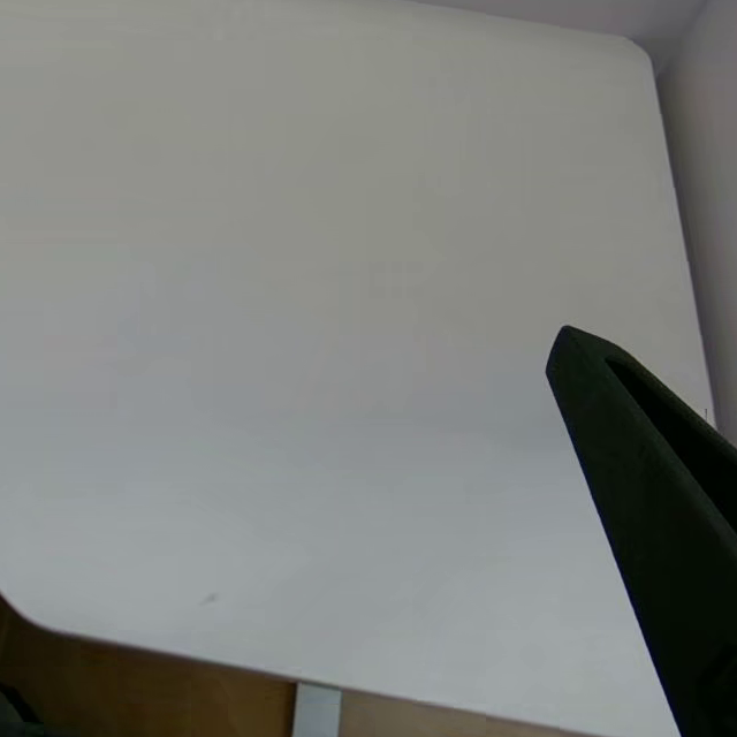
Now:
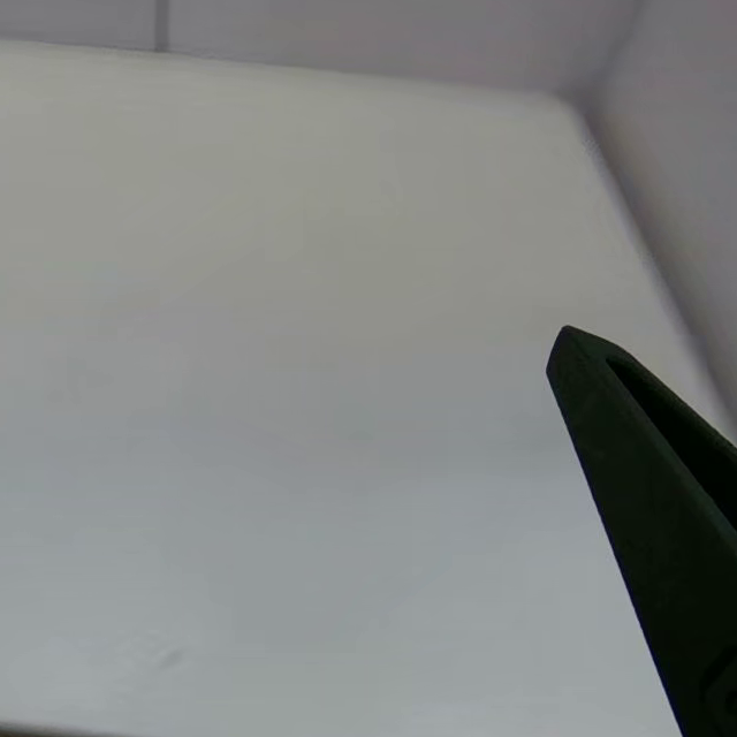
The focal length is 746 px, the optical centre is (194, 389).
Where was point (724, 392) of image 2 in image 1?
[723, 388]
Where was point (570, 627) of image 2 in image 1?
[531, 598]
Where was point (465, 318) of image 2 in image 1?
[495, 302]
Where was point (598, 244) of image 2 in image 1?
[639, 225]
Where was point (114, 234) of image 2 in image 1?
[181, 194]
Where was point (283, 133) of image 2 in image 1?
[350, 78]
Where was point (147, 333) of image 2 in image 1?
[206, 302]
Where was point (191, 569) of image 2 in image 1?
[231, 527]
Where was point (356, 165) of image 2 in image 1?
[417, 121]
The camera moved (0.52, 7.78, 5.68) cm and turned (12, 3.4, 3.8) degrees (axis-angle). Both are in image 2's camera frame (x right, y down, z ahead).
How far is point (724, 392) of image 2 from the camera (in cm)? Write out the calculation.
Same point in image 1: (723, 388)
Lens distortion: small
With the camera's turn undone = (723, 388) rotated by (-12, -3.4, -3.8) degrees = (671, 510)
Disparity in y = 510 − 392 = 118 px
Pixels from centre = 510 − 389 = 121 px
Depth = (focal length × move down − pixels from centre × move ahead) / disparity = (746 × 7.78 − 121 × 5.68) / 118 = (5803.88 − 687.28) / 118 = 5116.6 / 118 = 43.4 cm
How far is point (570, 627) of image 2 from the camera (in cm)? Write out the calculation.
Same point in image 1: (531, 598)
Lens distortion: small
With the camera's turn undone = (531, 598) rotated by (-12, -3.4, -3.8) degrees = (523, 748)
Disparity in y = 748 − 627 = 121 px
Pixels from centre = 748 − 389 = 359 px
Depth = (focal length × move down − pixels from centre × move ahead) / disparity = (746 × 7.78 − 359 × 5.68) / 121 = (5803.88 − 2039.12) / 121 = 3764.76 / 121 = 31.1 cm
